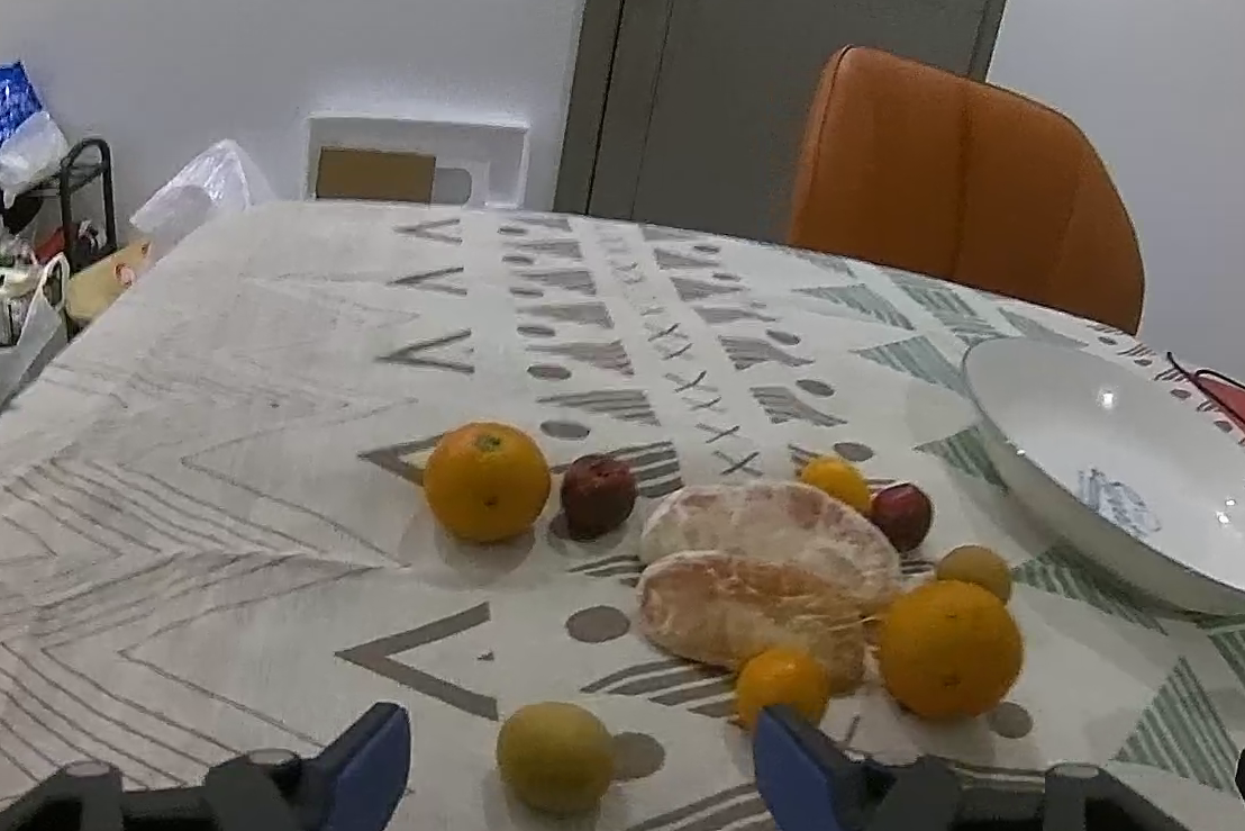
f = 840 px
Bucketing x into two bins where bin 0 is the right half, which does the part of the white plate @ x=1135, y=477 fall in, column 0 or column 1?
column 0
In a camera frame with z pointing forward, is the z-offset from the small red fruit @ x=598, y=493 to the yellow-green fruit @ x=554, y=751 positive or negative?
negative
